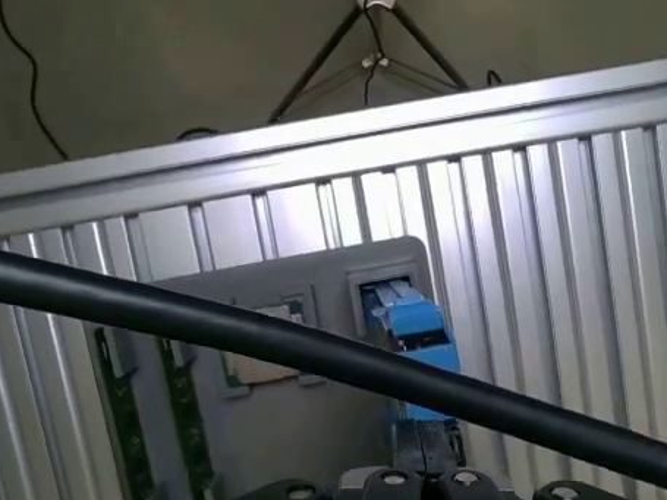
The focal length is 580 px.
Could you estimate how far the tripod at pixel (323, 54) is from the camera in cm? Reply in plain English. Around 100.8 cm.
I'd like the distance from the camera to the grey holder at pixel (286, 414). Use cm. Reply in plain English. Roughly 34.9 cm from the viewpoint.
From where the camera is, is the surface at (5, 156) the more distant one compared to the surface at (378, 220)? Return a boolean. true
